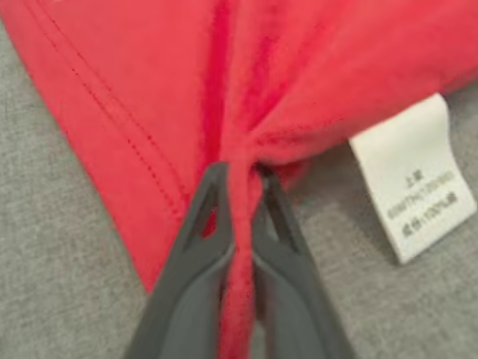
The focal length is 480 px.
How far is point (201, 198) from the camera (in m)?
0.092
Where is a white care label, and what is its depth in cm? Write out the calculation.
Location: (414, 177)
Opposite edges: (395, 117), (441, 238)
Size in the image = √((441 − 395)² + (238 − 117)²) = 129 px
Real size ≈ 2.9 cm
Depth = focal length × real size / size in the image = 480 × 2.9 / 129 = 10.8 cm
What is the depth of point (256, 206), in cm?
9.2
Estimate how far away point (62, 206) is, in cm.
12.3
